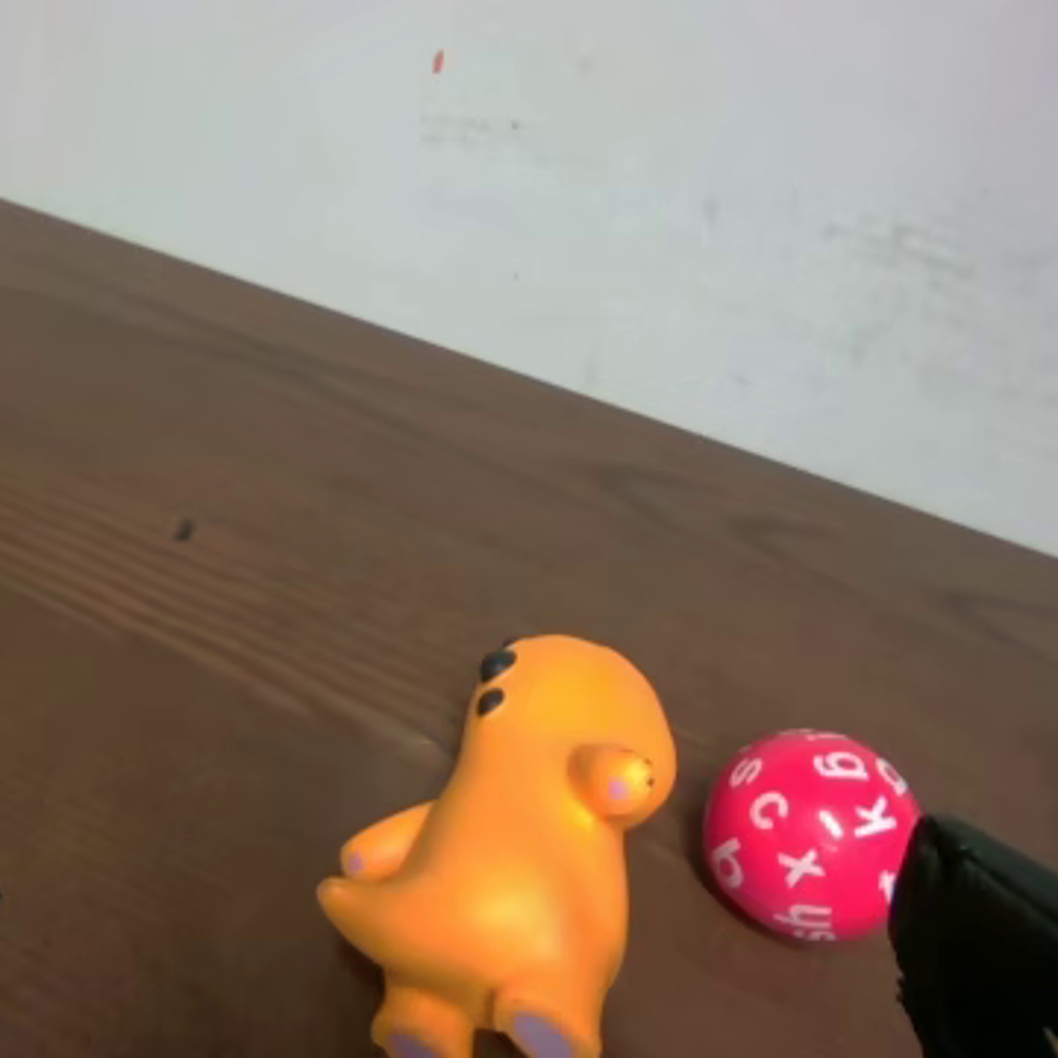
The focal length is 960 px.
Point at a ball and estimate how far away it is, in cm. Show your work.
Location: (809, 821)
Edge pixels: (774, 931), (836, 735)
Apparent span = sqrt((836 - 774)^2 + (931 - 735)^2) = 206 px
Real span: about 6.2 cm
Distance = focal length * real span / apparent span = 960 * 6.2 / 206 = 28.9 cm
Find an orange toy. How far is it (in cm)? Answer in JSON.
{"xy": [483, 894], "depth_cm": 22.1}
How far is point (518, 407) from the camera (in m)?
0.583
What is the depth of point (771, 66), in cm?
49.8
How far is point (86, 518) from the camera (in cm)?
40.2
